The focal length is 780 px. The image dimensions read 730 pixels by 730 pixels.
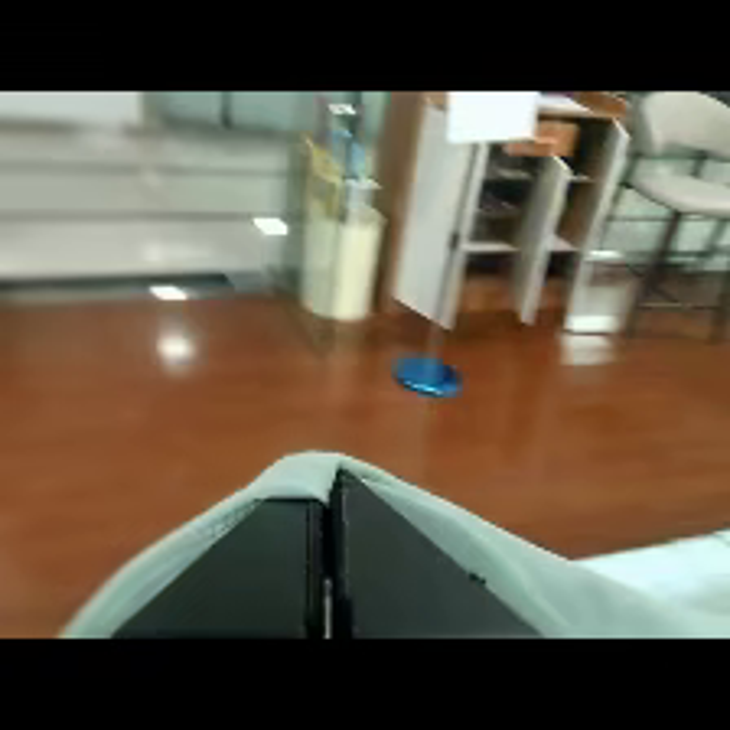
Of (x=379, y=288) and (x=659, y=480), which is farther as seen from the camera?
(x=379, y=288)

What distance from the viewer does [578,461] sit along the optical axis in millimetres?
2211

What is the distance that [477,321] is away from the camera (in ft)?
9.37

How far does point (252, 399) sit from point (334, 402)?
0.24 m

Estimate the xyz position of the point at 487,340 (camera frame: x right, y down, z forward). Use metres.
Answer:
(0.514, -0.130, 2.744)

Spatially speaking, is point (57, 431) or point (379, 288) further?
point (379, 288)

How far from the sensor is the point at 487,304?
291.2 centimetres

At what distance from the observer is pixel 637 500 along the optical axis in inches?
82.42

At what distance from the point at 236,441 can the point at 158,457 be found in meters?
0.21

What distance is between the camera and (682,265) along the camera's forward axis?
3299 mm

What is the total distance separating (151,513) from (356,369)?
886 mm

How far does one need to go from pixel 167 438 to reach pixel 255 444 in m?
0.23

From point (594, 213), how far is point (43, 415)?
1.96 metres

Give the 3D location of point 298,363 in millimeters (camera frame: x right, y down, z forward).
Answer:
(-134, -46, 2487)

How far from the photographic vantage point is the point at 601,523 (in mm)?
1990

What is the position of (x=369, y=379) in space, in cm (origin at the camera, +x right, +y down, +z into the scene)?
(9.2, 0.6, 245.2)

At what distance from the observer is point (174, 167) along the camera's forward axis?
8.959ft

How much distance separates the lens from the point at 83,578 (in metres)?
1.65

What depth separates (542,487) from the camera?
208.9 cm

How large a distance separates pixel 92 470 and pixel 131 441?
5.82 inches
